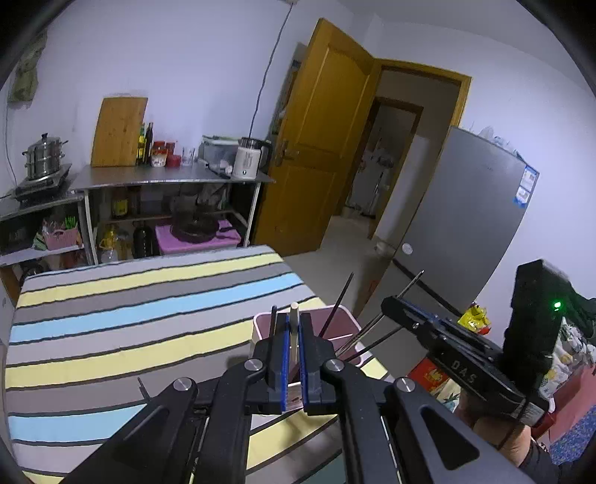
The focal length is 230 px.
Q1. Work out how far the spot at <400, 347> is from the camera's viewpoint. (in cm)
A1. 119.2 centimetres

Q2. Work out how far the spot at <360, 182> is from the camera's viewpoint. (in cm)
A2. 357.2 centimetres

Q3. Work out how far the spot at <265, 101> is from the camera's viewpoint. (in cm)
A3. 141.9 centimetres

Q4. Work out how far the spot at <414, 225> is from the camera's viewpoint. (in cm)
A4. 101.4 centimetres

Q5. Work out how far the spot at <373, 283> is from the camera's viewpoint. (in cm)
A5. 210.3 centimetres

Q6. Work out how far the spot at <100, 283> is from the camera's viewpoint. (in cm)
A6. 38.1 centimetres

